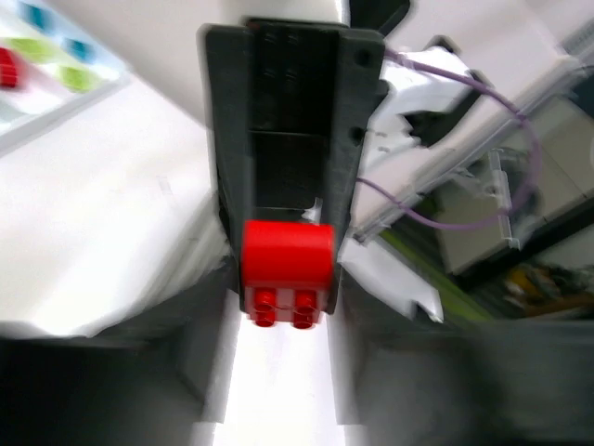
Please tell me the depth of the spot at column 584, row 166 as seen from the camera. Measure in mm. Approx. 2966 mm
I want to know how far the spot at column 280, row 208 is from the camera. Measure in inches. Approx. 8.6 in
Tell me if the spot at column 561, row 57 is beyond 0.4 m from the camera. Yes
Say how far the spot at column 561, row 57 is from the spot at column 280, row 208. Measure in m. Approx. 0.687 m
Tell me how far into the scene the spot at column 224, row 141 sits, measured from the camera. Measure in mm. Approx. 164 mm
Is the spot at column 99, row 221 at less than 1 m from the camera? Yes
